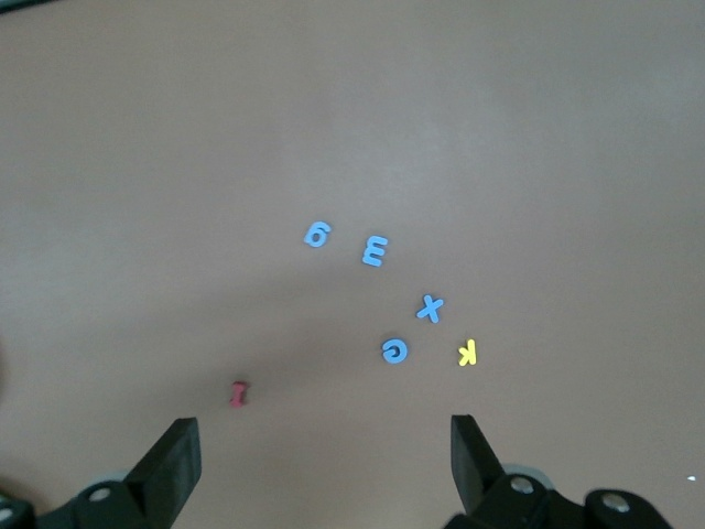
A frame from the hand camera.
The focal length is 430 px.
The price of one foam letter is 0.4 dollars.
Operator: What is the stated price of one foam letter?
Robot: 0.4 dollars
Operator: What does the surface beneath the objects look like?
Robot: The objects rest on a plain, smooth, greyish-beige surface.
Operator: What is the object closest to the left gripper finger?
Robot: It is a small red piece shaped like the letter I.
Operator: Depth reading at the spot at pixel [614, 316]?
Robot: The camera is 559 mm from the spot at pixel [614, 316].
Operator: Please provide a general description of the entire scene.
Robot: Several small, colourful pieces shaped like letters or numbers are scattered across a plain greyish-beige surface. Most of them are blue, while one is yellow and another is red. Two dark gripper fingers are visible at the bottom of the view.
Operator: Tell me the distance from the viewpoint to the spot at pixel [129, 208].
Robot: Roughly 535 mm.
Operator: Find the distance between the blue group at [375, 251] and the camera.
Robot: That's 543 mm.
